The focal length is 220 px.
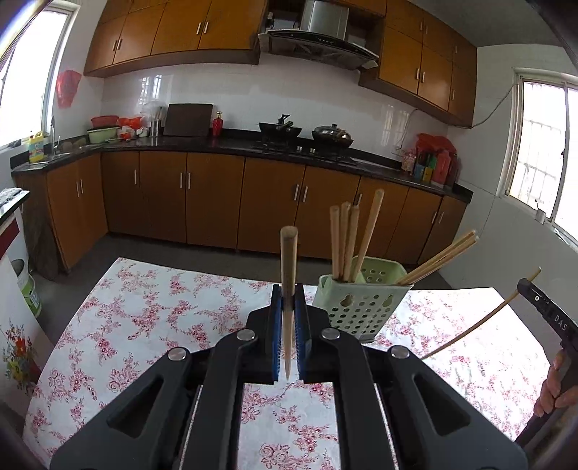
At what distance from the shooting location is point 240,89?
1528mm

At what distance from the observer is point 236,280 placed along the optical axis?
1.460 ft

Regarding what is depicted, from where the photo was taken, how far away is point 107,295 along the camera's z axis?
0.305 metres

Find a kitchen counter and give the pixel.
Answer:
(253, 145)

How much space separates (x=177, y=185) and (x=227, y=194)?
1.135 ft

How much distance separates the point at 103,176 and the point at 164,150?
23.78 inches

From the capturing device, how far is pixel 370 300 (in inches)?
11.39

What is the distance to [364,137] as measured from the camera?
1792 millimetres

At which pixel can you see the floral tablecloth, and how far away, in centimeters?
(152, 325), 29.1 centimeters

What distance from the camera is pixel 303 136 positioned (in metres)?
1.756

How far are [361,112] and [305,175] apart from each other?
0.950 meters

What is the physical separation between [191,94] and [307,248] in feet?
5.316

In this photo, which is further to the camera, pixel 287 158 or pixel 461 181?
pixel 461 181

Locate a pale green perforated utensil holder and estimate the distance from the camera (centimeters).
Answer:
(361, 304), 29.5 centimeters

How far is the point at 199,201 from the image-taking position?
4.531 ft

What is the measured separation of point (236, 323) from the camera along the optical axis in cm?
34.3

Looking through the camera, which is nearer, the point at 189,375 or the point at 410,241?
the point at 189,375

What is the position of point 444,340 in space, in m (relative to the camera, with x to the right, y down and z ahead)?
(0.339, 0.228, 0.356)

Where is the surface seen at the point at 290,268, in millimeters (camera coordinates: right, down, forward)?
(1, 16, 107)

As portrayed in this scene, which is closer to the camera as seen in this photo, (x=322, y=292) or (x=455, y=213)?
(x=322, y=292)
